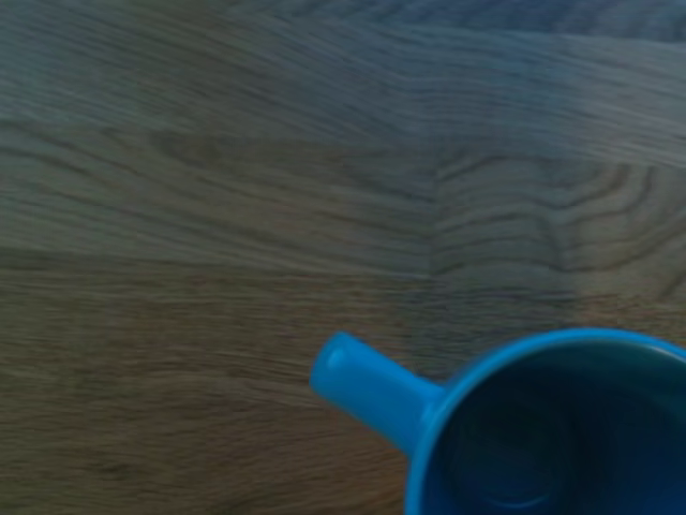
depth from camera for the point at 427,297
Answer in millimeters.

around 242 mm

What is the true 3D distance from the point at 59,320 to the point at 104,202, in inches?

around 1.8 in

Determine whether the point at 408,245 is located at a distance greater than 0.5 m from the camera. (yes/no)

no

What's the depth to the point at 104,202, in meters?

around 0.244 m

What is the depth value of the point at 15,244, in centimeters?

around 24.3 cm

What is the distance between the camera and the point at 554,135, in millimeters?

around 248 mm

